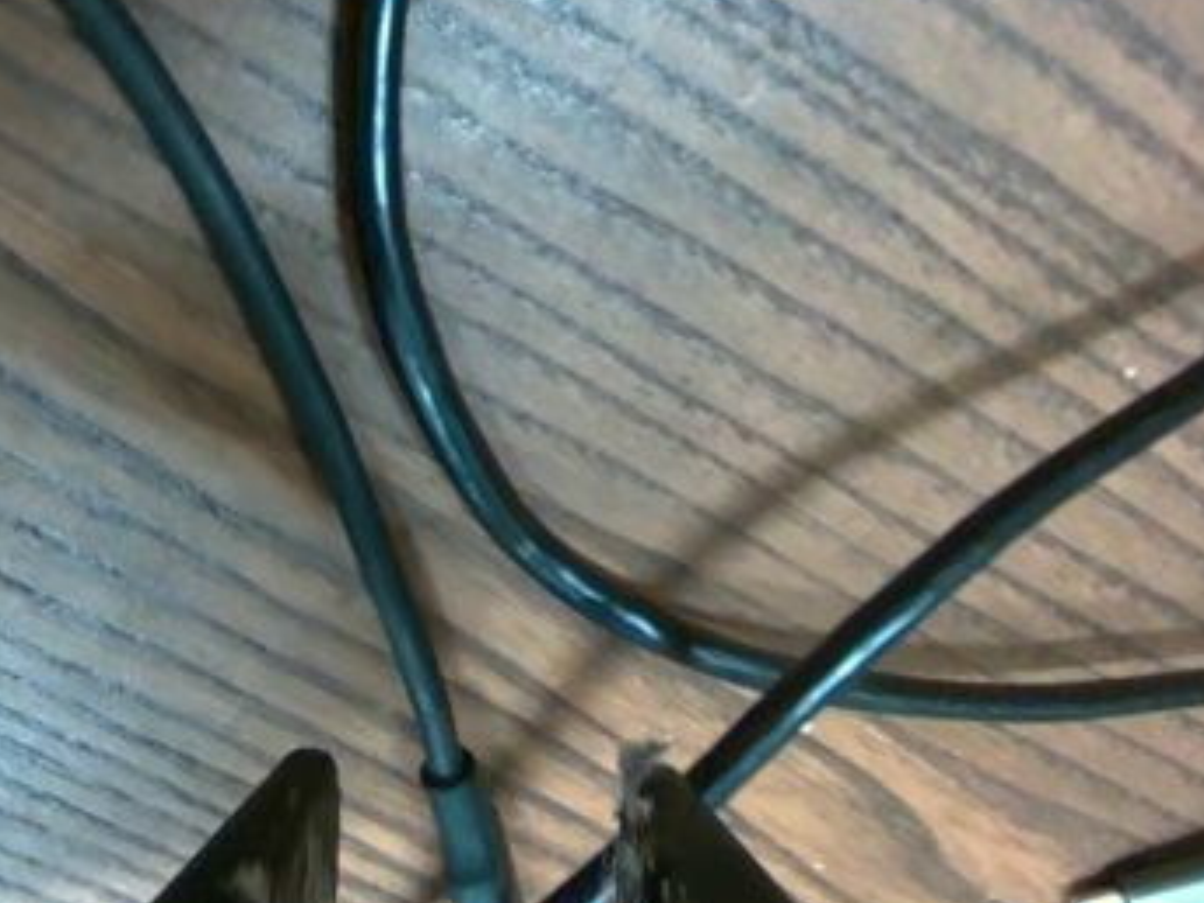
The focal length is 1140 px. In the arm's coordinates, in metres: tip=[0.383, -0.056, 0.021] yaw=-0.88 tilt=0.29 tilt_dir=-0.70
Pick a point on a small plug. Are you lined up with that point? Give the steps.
Small plug: at (1177, 897)
Spot straight below the gripper: (408, 628)
Gap right in the picture ≈ 0.122 m
Gap up in the picture ≈ -0.070 m
Picture right, in the arm's axes = (cos(yaw), sin(yaw)) = (cos(-0.88), sin(-0.88)) = (0.637, -0.771)
Picture up, in the arm's axes = (-sin(yaw), cos(yaw)) = (0.771, 0.637)
Move = gap right × picture right + gap up × picture up = 0.122 × (0.637, -0.771) + (-0.070) × (0.771, 0.637) = (0.024, -0.139) m
Goal = tip + move = (0.383, -0.056) + (0.024, -0.139) = (0.407, -0.195) m
Length of the move = √(0.024² + (-0.139)²) = 0.141 m
Lined up (within 0.02 m)? 0.141 ≥ 0.02, so no
